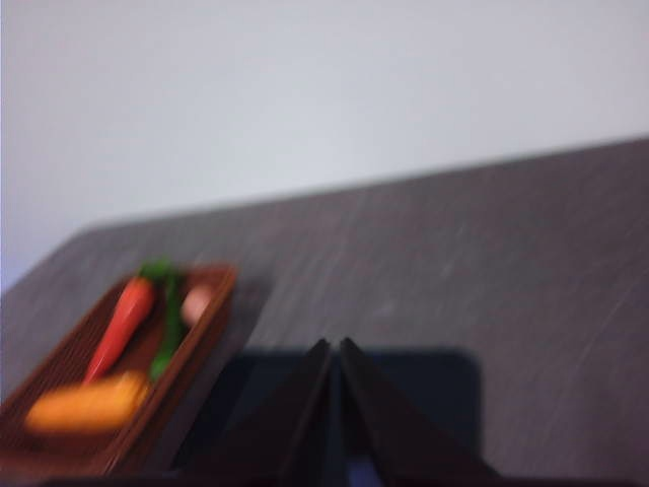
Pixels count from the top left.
Would the black tray near 438,391 be farther from the viewpoint than point 454,242? True or false?
Answer: false
What's the range from the camera to point 122,55 in m? Leave out the unit.
Answer: 0.789
Work out how far point 456,345 is from the camera's viewpoint. Answer in m. Leave out the unit.
Answer: 0.445
Farther one, point 355,364 or point 542,300?
Answer: point 542,300
